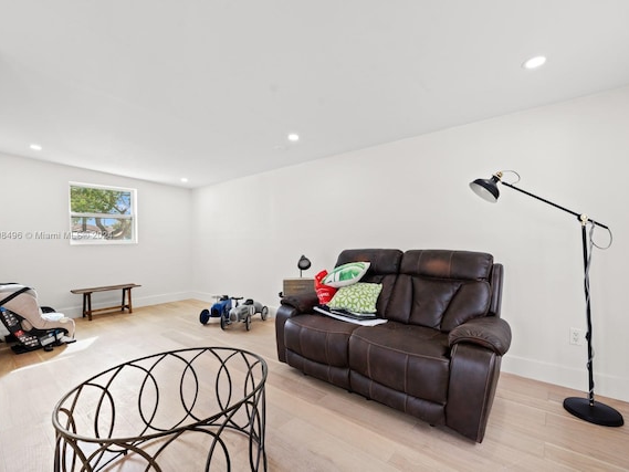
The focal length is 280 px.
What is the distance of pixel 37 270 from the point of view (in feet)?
13.5

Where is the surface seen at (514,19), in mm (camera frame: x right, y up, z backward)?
(1016, 1097, -1397)

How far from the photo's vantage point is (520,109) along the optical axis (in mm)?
2339

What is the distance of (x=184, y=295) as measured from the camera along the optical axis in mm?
5744

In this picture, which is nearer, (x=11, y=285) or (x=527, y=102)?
(x=527, y=102)

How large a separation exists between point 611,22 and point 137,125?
3.50m

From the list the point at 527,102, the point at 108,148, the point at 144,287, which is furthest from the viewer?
the point at 144,287

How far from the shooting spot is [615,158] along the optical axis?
1983mm

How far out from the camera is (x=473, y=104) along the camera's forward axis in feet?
7.40

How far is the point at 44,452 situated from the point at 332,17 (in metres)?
2.80

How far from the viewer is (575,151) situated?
2.13 m

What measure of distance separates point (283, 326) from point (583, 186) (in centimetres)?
264

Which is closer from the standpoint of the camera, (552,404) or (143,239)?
(552,404)

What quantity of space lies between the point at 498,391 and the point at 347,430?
1.27m

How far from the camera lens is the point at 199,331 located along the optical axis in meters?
3.71

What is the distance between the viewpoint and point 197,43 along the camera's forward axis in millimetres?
1644

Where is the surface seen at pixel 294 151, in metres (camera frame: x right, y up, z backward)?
(-0.24, 1.05, -3.56)

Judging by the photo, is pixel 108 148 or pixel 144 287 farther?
pixel 144 287

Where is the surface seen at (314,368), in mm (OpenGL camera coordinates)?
(6, -1046, -2240)

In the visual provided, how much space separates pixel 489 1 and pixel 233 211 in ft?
14.5

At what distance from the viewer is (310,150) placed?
3.51m

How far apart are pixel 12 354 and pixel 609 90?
5.86 m

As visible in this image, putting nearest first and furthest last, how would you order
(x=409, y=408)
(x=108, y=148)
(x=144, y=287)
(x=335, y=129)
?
1. (x=409, y=408)
2. (x=335, y=129)
3. (x=108, y=148)
4. (x=144, y=287)
